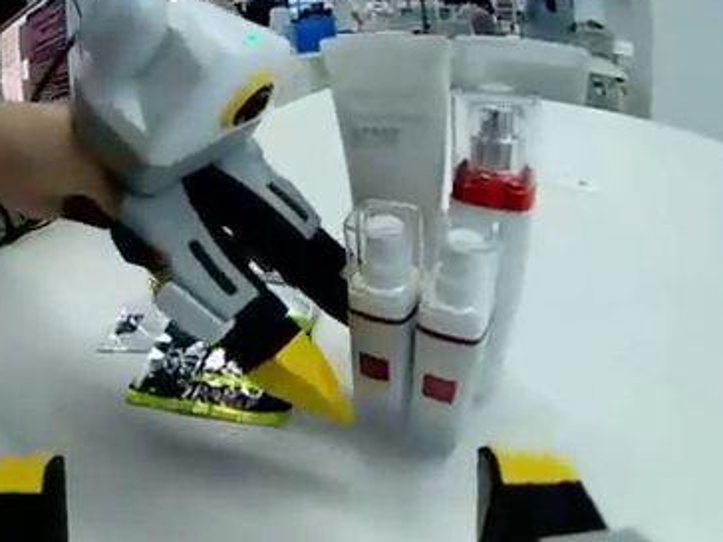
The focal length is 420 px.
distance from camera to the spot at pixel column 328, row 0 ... 4649 millimetres
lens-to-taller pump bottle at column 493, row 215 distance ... 169 millimetres
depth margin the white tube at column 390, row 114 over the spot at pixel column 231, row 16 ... 47 millimetres
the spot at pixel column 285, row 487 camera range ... 188 millimetres
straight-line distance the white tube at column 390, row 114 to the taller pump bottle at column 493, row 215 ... 64 millimetres
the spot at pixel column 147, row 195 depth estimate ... 145 millimetres
